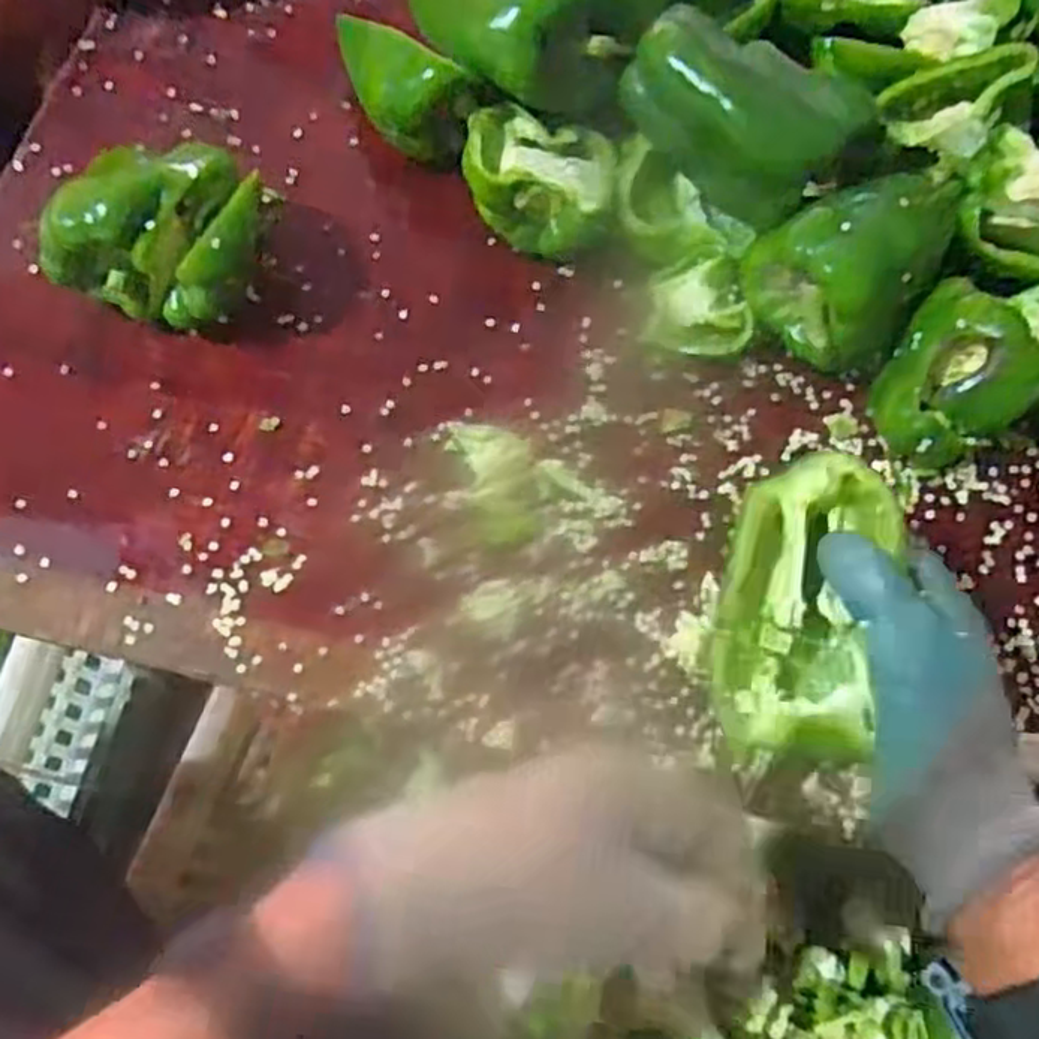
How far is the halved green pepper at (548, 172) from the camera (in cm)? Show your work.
Edge pixels: (523, 108), (523, 254)
Physical span ≈ 7.7 cm
Span in pixels = 254 - 108 = 146 px
Focal length ≈ 970 px
Distance = focal length × physical span / span in pixels = 970 × 7.7 / 146 = 51.2 cm
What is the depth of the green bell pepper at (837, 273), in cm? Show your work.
Edge pixels: (740, 268), (941, 268)
Physical span ≈ 9.8 cm
Span in pixels = 941 - 740 = 201 px
Distance = focal length × physical span / span in pixels = 970 × 9.8 / 201 = 47.3 cm
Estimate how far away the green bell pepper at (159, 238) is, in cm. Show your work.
Edge pixels: (37, 228), (270, 228)
Physical span ≈ 11.7 cm
Span in pixels = 270 - 37 = 233 px
Distance = focal length × physical span / span in pixels = 970 × 11.7 / 233 = 48.7 cm
